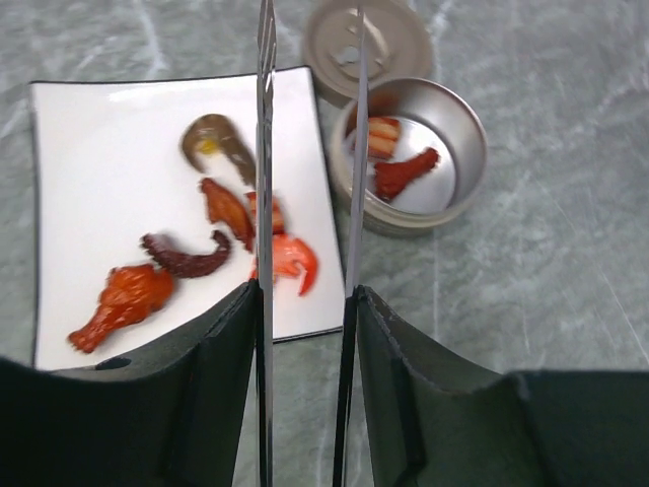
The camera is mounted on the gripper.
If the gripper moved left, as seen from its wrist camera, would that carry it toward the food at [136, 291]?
yes
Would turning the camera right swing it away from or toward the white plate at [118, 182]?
away from
